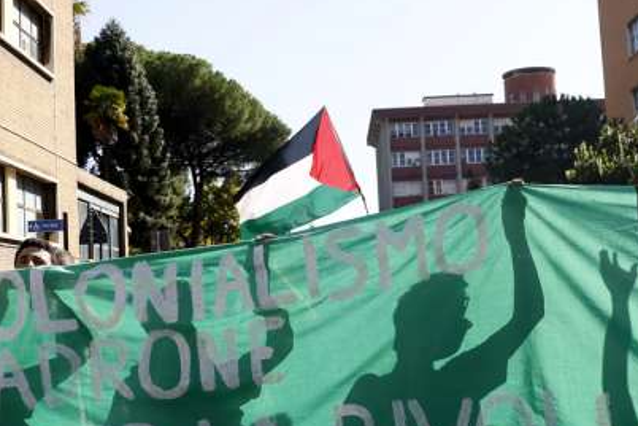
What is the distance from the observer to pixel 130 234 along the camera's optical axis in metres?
33.9

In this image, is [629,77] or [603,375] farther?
[629,77]

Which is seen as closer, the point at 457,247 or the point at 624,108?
the point at 457,247

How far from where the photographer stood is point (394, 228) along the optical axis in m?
4.10

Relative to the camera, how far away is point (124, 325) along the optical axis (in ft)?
13.5

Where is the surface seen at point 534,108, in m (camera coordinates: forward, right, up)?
(41.28, 9.79, 4.70)

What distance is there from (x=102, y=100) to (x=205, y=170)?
49.9ft

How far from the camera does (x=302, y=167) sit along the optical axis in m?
6.07

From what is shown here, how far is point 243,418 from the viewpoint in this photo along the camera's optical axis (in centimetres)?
393

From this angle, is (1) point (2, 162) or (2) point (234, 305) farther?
(1) point (2, 162)

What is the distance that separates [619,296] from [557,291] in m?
0.28

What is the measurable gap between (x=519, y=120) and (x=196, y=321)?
3917cm

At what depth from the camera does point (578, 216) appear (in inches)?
160

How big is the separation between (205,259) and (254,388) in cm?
64

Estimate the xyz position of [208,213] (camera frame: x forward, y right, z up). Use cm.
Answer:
(4497, -556, -7)

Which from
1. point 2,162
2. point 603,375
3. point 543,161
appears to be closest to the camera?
point 603,375

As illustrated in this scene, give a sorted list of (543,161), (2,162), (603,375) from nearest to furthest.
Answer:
(603,375)
(2,162)
(543,161)

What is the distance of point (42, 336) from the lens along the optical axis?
4124 millimetres

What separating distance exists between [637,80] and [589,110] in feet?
8.86

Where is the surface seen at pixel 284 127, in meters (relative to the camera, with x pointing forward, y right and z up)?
(47.04, -1.79, 4.40)

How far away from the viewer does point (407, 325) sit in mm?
3984

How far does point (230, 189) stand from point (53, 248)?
3848 cm

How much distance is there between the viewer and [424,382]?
3.93 m
